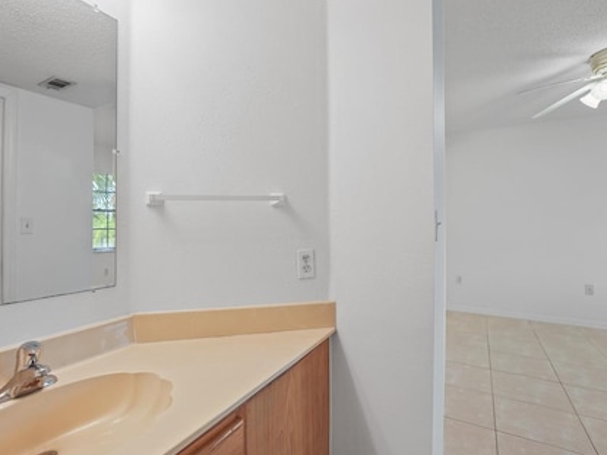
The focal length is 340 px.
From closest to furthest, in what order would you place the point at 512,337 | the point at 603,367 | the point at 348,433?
the point at 348,433 → the point at 603,367 → the point at 512,337

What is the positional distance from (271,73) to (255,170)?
1.33 ft

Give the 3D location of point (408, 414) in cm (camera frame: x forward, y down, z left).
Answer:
(132, 70, -38)

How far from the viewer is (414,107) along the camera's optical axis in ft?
4.25

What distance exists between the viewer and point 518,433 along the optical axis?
2056mm

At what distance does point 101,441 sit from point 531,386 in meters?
2.86

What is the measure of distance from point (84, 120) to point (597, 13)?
8.52 ft

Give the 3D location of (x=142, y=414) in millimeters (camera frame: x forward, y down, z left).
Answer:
(903, 513, 447)

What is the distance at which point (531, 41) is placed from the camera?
89.7 inches

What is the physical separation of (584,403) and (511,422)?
655mm

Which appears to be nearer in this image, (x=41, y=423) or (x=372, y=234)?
(x=41, y=423)

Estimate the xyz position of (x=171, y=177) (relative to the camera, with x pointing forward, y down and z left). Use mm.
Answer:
(1263, -190, 512)

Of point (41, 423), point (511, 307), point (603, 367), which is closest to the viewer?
point (41, 423)

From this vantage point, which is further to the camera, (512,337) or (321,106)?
(512,337)

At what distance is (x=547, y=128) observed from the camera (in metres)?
4.17

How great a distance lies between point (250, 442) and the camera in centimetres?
91

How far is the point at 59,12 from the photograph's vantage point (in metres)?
1.01

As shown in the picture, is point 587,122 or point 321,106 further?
point 587,122

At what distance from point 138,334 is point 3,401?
0.44 meters

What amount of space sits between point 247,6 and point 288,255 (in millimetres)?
1029

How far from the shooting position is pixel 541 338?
3675 mm

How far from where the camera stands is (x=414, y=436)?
1308 mm

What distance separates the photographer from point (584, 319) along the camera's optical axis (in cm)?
410
